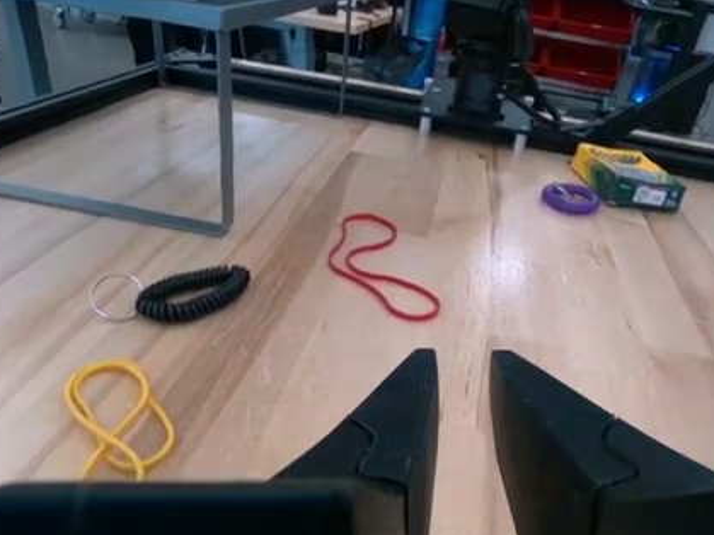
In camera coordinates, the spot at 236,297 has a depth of 12.1 inches.
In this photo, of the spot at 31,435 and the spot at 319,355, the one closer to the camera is the spot at 31,435.
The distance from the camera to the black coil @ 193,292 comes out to 12.2 inches.
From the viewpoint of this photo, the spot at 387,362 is 10.8 inches away.
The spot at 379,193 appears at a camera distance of 18.0 inches.
